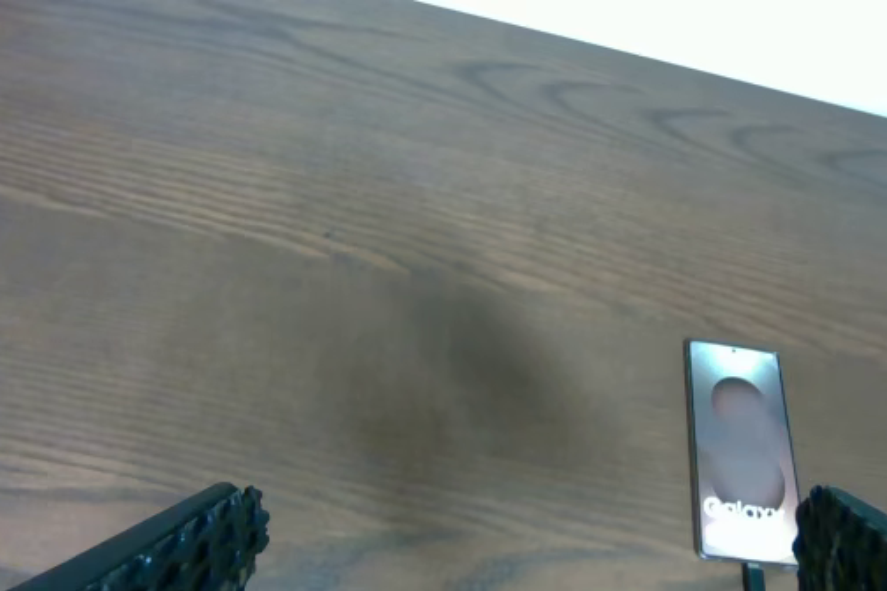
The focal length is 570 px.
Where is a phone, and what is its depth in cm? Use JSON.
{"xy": [743, 466], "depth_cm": 40.3}
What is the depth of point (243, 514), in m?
0.096
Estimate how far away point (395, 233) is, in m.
0.450
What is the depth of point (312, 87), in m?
0.510
